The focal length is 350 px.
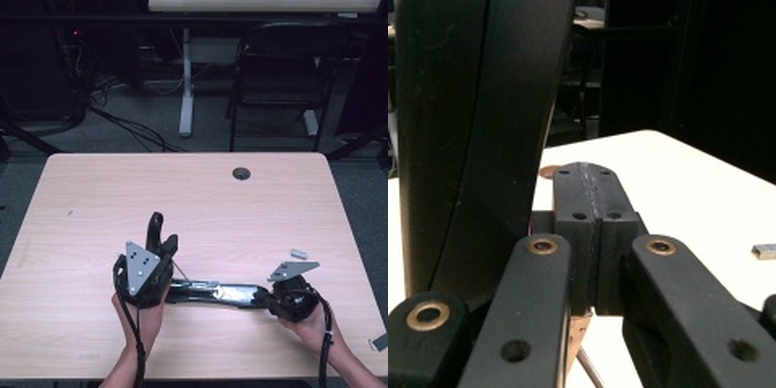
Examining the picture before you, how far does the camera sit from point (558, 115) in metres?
1.39

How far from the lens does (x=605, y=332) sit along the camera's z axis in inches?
10.71

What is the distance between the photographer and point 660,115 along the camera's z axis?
4.355 ft

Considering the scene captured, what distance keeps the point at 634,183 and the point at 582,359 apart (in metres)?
0.28

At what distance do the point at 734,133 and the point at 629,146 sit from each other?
67.0 centimetres

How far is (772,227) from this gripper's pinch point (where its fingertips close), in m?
0.37

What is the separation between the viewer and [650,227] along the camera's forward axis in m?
0.40

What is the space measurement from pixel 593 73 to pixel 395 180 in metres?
1.06

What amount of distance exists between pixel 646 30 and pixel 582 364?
1.20 m

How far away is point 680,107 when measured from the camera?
127.3 cm

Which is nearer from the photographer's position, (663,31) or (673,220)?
(673,220)

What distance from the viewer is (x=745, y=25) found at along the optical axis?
1017mm

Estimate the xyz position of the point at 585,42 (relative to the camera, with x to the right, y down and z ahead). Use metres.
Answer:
(0.012, -0.526, 1.223)

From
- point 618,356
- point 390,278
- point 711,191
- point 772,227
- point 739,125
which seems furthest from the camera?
point 739,125

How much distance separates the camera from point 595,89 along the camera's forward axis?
1408 mm

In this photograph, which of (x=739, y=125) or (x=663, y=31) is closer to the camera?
(x=739, y=125)

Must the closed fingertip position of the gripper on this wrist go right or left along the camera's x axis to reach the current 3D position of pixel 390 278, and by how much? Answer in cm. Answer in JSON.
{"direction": "left", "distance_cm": 17.6}

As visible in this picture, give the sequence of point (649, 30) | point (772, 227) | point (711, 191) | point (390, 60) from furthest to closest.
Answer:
point (390, 60) > point (649, 30) > point (711, 191) > point (772, 227)

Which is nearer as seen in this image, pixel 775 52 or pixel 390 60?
pixel 775 52

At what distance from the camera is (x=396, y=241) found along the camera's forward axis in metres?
0.35

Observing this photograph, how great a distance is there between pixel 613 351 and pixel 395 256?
227 millimetres

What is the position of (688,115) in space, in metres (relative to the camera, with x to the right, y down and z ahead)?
(0.375, -0.280, 1.280)

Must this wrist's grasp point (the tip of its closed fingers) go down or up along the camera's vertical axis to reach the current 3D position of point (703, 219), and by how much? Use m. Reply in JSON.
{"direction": "down", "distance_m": 0.027}

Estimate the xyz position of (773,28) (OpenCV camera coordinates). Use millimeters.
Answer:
(501, -435, 952)

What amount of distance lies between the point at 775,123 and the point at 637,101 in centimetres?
49.3

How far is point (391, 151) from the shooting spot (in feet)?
5.97

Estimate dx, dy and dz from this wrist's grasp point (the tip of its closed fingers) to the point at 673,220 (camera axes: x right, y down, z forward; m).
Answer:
(0.102, 0.029, 0.299)
